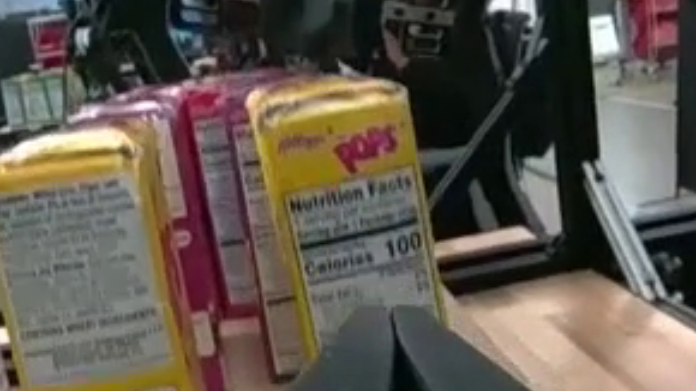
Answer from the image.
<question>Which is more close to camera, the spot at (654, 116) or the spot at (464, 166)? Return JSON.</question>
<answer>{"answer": "spot at (464, 166)"}</answer>
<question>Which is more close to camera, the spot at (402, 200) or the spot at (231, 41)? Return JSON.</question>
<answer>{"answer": "spot at (402, 200)"}</answer>
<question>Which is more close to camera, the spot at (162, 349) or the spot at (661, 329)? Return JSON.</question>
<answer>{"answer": "spot at (162, 349)"}</answer>
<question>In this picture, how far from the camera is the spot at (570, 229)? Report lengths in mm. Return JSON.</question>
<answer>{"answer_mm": 817}</answer>
